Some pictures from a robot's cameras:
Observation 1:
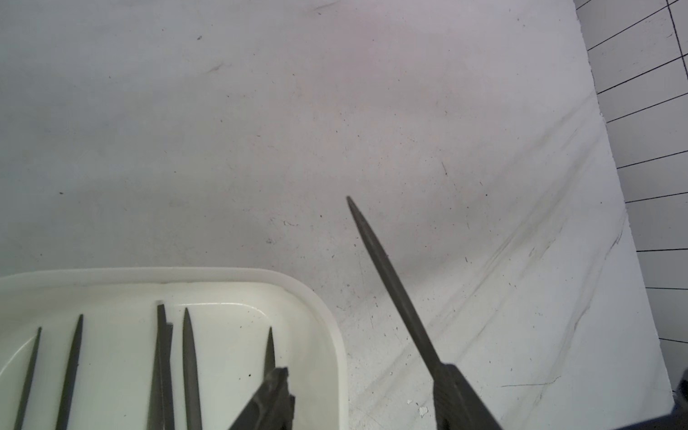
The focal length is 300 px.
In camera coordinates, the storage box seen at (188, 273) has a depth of nineteen centimetres.
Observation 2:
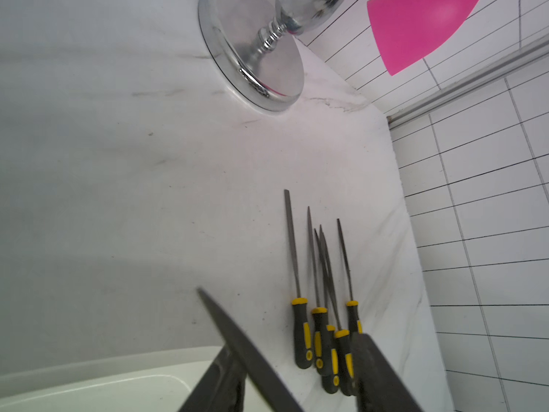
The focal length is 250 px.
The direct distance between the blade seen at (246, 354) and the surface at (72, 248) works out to thirteen centimetres.
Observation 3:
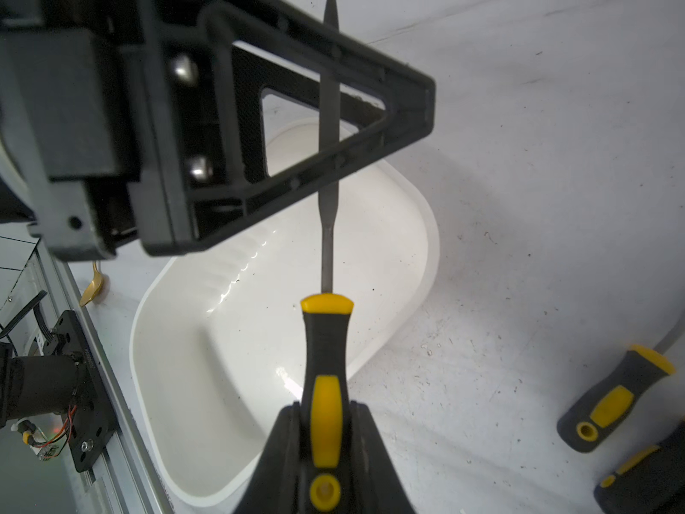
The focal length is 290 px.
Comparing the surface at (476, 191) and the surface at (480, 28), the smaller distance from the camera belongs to the surface at (476, 191).
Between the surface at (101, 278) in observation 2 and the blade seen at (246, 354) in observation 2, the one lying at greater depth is the surface at (101, 278) in observation 2.
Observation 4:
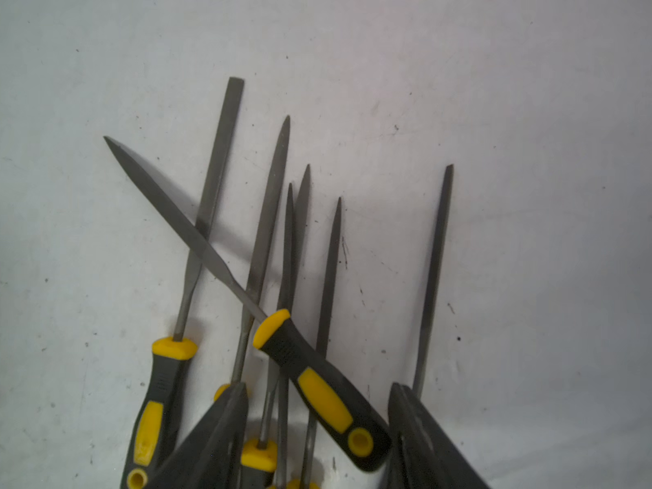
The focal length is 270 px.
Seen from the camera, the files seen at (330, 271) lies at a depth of thirteen centimetres.
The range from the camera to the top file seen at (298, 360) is ten centimetres.
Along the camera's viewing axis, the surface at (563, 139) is fourteen centimetres out.
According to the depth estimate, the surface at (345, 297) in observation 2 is thirty-four centimetres from the camera.
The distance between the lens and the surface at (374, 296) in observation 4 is thirteen centimetres.
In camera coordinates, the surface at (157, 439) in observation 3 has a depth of twenty-one centimetres.
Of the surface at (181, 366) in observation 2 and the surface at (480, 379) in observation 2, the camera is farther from the surface at (480, 379) in observation 2.
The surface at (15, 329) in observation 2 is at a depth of thirteen centimetres.
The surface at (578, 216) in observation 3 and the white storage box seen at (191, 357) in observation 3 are thirty-three centimetres apart.
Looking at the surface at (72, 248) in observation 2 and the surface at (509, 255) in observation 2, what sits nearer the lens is the surface at (72, 248) in observation 2.
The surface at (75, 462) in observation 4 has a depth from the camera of twelve centimetres.
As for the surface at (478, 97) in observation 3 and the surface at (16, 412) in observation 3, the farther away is the surface at (16, 412) in observation 3.
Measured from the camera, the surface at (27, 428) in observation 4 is twelve centimetres away.
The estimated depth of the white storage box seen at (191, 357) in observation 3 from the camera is twenty-seven centimetres.
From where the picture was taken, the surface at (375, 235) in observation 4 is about thirteen centimetres away.
